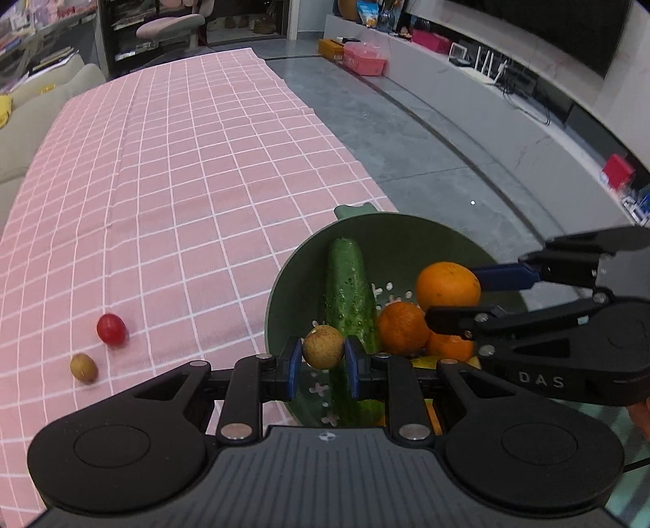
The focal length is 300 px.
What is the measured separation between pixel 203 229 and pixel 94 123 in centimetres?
47.7

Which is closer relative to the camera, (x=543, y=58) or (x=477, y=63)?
(x=543, y=58)

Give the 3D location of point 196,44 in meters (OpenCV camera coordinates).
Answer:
(-0.966, -1.662, 1.605)

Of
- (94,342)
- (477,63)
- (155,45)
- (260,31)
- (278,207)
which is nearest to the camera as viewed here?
(94,342)

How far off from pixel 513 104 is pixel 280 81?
1.138 meters

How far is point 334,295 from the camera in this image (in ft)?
0.678

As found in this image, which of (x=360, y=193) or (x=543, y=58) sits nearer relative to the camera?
(x=360, y=193)

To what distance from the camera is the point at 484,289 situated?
19.1cm

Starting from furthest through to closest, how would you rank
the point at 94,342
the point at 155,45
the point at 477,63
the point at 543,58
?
the point at 155,45
the point at 477,63
the point at 543,58
the point at 94,342

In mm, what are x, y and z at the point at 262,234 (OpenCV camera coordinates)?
(-69, -39, 314)

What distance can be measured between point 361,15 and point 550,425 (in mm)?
2527

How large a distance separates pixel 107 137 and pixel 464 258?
1.973ft

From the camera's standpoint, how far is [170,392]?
0.080 meters

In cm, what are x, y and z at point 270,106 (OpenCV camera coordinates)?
(-10.6, -30.0, 48.9)

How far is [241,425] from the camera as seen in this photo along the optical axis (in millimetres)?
63

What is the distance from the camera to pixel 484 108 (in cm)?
120.5

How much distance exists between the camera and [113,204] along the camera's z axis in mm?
319

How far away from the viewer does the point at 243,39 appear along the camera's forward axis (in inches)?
84.33

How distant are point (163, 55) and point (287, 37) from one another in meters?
1.219

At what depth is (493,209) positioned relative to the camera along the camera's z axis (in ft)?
3.425

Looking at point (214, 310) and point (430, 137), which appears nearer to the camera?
point (214, 310)

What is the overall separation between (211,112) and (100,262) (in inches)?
13.52

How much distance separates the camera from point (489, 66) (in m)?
1.193
